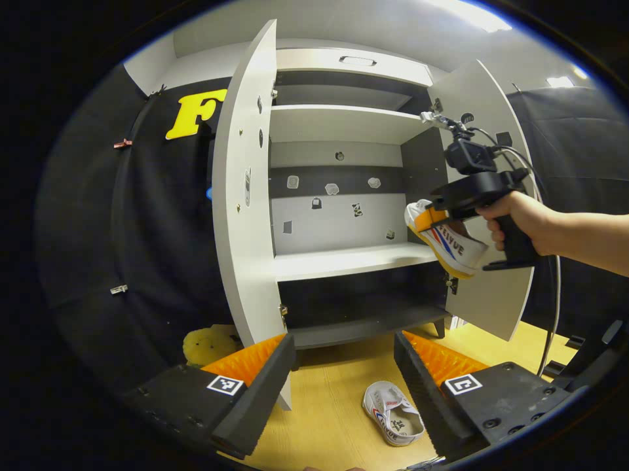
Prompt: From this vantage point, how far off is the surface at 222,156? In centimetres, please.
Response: It's roughly 16.6 cm from the lens.

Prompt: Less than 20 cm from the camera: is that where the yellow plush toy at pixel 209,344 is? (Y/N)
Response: N

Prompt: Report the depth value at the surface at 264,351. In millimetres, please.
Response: The depth is 119 mm.

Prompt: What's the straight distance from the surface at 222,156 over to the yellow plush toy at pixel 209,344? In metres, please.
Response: It comes to 0.594 m.

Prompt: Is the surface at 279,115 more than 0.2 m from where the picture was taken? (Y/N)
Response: Y

